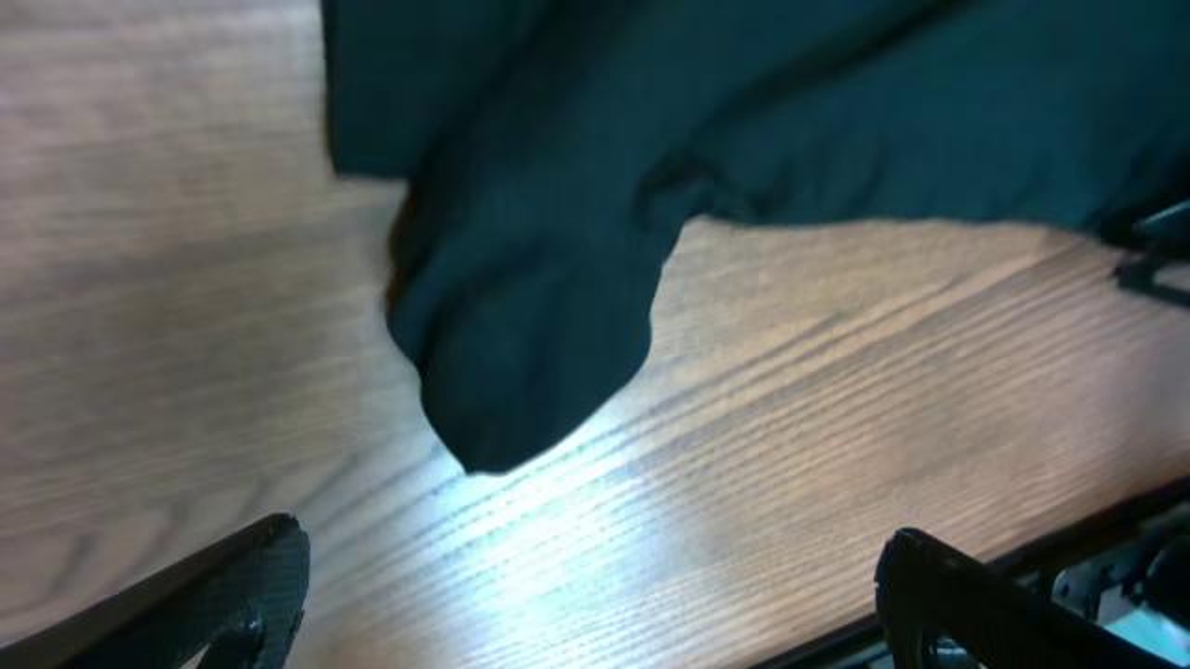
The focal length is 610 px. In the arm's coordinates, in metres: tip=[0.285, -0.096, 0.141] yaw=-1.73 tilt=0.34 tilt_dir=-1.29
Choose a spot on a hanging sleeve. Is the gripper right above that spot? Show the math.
Hanging sleeve: at (530, 335)
Where the gripper would land: (476, 310)
Offset right in the picture ≈ 0.021 m
Offset up in the picture ≈ -0.013 m
Picture right, in the arm's axes = (cos(yaw), sin(yaw)) = (cos(-1.73), sin(-1.73)) = (-0.159, -0.987)
Picture up, in the arm's axes = (-sin(yaw), cos(yaw)) = (0.987, -0.159)
Move = offset right · picture right + offset up · picture up = 0.021 · (-0.159, -0.987) + (-0.013) · (0.987, -0.159) = (-0.016, -0.019) m
Target = tip + move = (0.285, -0.096) + (-0.016, -0.019) = (0.269, -0.115) m
Length of the move = √((-0.016)² + (-0.019)²) = 0.025 m
Lined up (within 0.02 m)? 0.025 ≥ 0.02, so no
